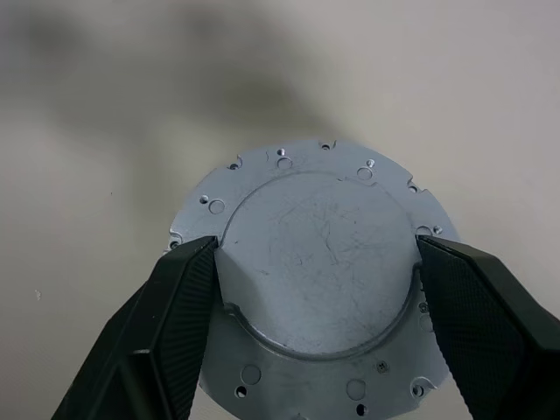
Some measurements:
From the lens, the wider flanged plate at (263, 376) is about 8.4 cm away.
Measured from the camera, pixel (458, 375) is 7.4 cm away.
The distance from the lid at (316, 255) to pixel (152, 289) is 4.5 cm.
